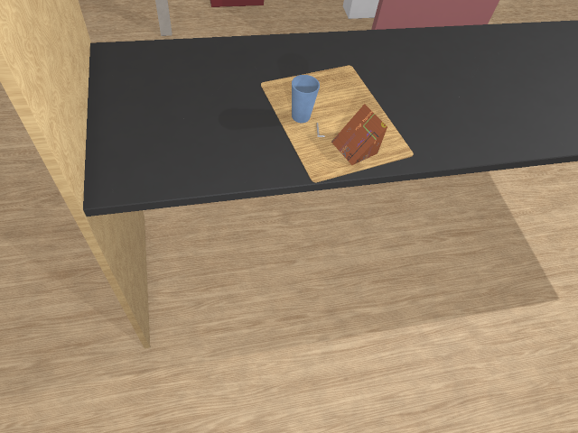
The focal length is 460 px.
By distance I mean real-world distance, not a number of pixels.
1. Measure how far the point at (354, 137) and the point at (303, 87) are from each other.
17.5 centimeters
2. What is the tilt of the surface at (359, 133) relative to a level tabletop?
49°
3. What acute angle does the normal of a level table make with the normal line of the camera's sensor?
34°
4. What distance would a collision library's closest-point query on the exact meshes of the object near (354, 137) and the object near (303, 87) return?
8.4 centimeters
